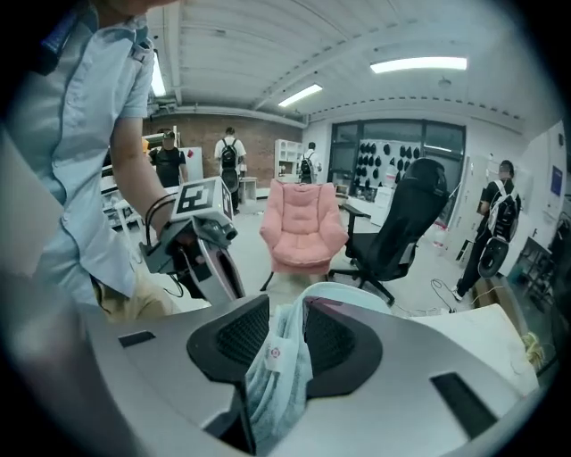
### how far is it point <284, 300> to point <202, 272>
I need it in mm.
1037 mm

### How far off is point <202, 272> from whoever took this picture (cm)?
13.6 cm

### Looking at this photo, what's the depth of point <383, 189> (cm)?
242.8 cm

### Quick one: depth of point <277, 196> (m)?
1.224 m

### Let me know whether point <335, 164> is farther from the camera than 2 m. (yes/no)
Yes

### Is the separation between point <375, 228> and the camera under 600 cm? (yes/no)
Yes

